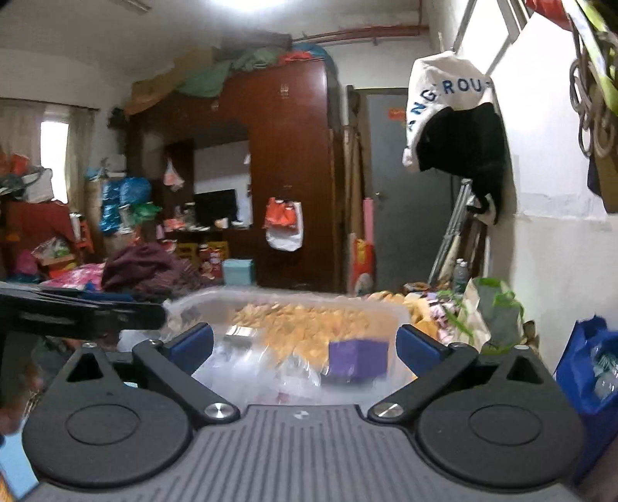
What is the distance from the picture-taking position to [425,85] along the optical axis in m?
1.038

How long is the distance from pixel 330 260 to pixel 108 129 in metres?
3.607

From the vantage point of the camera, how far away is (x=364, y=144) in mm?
2615

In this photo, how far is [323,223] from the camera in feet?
8.095

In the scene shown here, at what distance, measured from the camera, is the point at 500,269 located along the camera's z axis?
1.158 m

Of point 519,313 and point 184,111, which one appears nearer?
point 519,313

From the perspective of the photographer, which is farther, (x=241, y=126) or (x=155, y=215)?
(x=155, y=215)

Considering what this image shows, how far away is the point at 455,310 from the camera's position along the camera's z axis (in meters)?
0.996

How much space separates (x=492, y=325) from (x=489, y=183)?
0.710 meters

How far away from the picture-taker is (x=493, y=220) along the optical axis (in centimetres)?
115.0

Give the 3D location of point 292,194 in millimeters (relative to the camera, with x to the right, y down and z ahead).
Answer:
(-120, -590, 2511)

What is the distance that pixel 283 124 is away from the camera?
2.408 m

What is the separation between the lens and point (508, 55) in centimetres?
71.7

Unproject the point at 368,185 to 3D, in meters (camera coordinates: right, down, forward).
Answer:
(0.597, -0.722, 2.667)

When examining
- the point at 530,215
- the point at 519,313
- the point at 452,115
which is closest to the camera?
the point at 519,313

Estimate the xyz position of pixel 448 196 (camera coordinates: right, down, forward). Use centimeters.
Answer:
(133.0, -60.0, 241.5)

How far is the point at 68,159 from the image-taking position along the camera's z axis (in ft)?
8.559

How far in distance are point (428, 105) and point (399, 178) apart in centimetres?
149.9

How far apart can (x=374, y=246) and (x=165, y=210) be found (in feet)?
7.659

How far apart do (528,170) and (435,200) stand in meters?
1.701

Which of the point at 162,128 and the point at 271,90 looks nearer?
the point at 271,90

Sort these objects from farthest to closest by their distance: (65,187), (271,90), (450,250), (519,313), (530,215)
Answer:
(65,187) > (271,90) > (450,250) > (530,215) > (519,313)

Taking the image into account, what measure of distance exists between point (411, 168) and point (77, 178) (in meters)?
3.856
